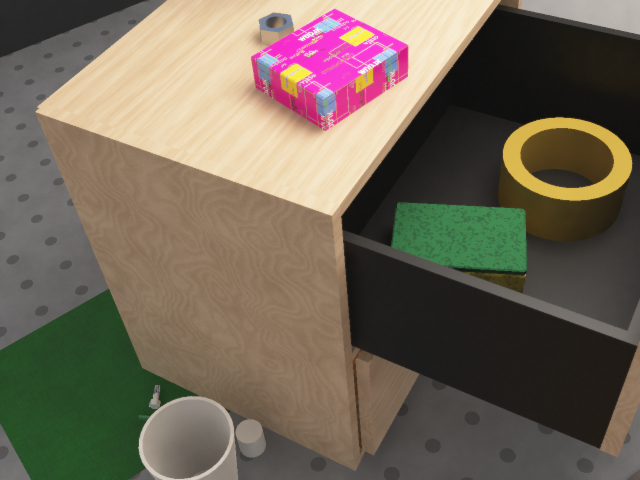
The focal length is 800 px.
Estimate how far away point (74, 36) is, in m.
1.275
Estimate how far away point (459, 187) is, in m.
0.725
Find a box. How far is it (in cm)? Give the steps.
Location: (330, 68)
Edge pixels: (278, 100), (381, 32)
Apparent size = √((381 - 278)² + (100 - 32)²) = 123 px
True size ≈ 8.9 cm
Depth = focal length · true size / apparent size = 800 · 8.9 / 123 = 57.9 cm
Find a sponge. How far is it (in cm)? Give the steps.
Location: (466, 239)
Edge pixels: (392, 234), (526, 251)
Apparent size = √((526 - 392)² + (251 - 234)²) = 135 px
True size ≈ 10.6 cm
Depth = focal length · true size / apparent size = 800 · 10.6 / 135 = 62.8 cm
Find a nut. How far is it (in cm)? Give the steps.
Location: (275, 27)
Edge pixels: (261, 34), (291, 18)
Apparent size = √((291 - 261)² + (34 - 18)²) = 34 px
True size ≈ 2.7 cm
Depth = focal length · true size / apparent size = 800 · 2.7 / 34 = 63.5 cm
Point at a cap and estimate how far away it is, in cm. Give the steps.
Location: (250, 438)
Edge pixels: (246, 420), (255, 456)
Apparent size = √((255 - 246)² + (456 - 420)²) = 37 px
True size ≈ 3.5 cm
Depth = focal length · true size / apparent size = 800 · 3.5 / 37 = 75.7 cm
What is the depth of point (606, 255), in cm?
65.8
